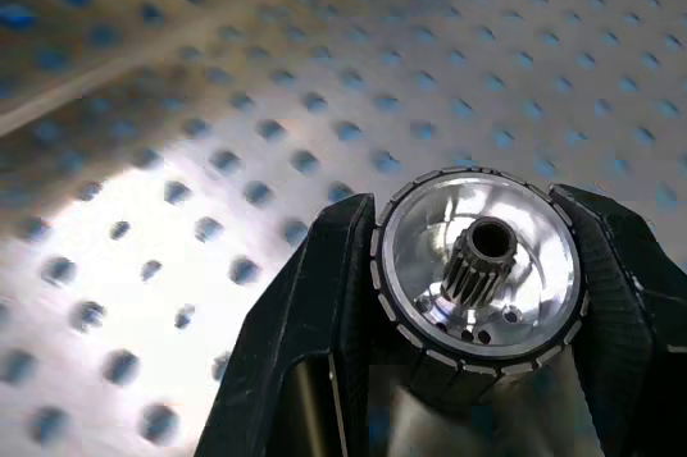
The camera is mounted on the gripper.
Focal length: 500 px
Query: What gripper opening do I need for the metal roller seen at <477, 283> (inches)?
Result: 1.3
